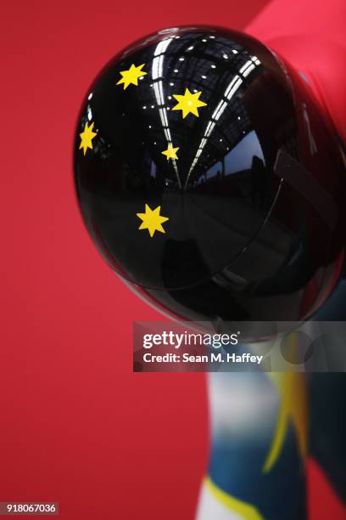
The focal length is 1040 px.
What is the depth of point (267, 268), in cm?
102.3
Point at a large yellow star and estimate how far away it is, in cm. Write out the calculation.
Position in the image: (188, 103)
Opposite edges: (172, 108), (205, 103)
Size in pixels = sqrt((205 - 172)^2 + (108 - 103)^2) = 33 px
Real size: about 3.1 cm
Distance = focal length * real size / size in pixels = 1040 * 3.1 / 33 = 97.7 cm
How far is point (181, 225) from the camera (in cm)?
98.0
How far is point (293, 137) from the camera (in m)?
1.008
